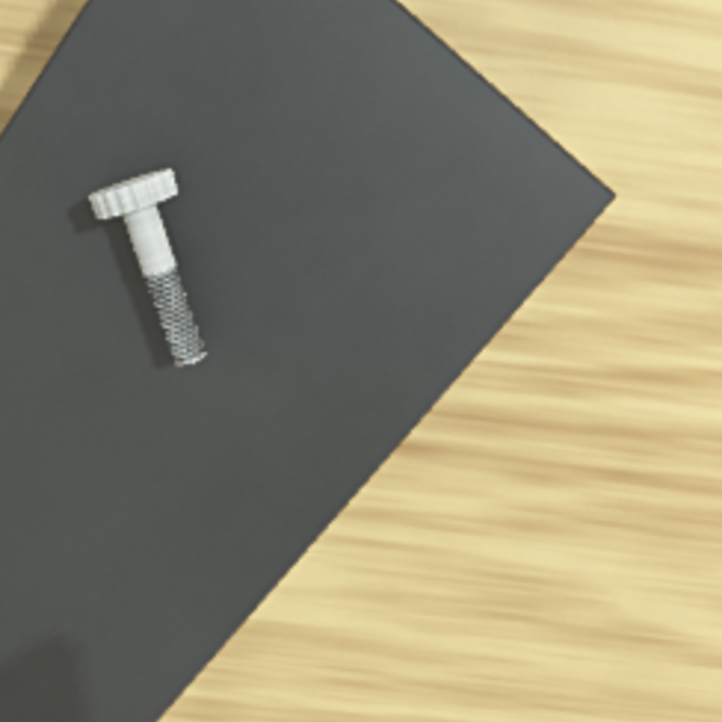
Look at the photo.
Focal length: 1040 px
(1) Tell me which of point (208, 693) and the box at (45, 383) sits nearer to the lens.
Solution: box at (45, 383)
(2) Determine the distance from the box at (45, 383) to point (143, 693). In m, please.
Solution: 0.070
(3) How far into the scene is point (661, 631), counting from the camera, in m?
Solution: 0.288
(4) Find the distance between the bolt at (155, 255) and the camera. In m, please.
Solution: 0.177
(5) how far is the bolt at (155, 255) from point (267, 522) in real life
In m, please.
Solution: 0.058
